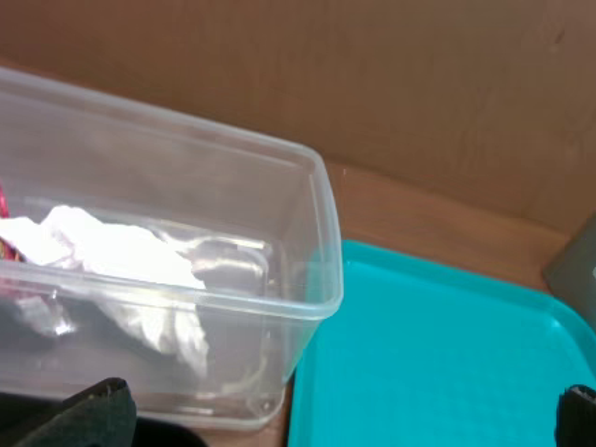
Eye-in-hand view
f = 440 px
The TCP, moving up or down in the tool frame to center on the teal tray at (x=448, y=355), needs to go 17.8 cm down.
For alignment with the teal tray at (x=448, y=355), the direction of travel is right.
